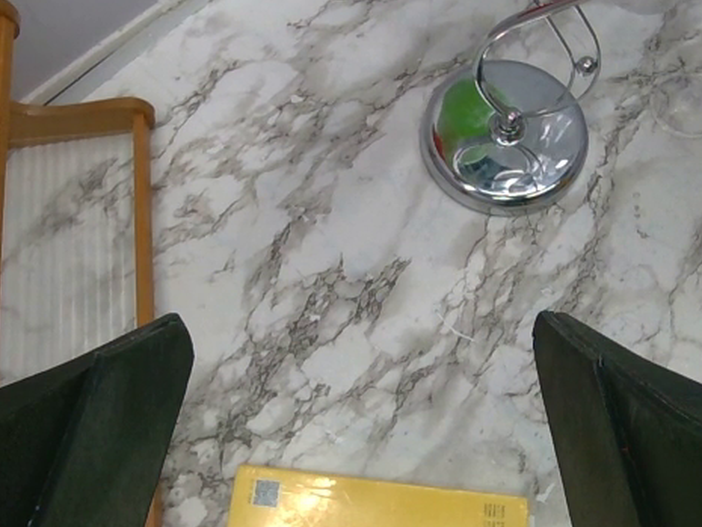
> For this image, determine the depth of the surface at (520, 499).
around 42.5 centimeters
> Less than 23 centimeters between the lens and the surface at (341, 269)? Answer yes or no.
no
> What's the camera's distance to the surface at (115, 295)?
around 50.3 centimeters
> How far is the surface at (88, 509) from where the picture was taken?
around 10.1 centimeters
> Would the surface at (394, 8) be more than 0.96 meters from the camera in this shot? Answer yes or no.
no
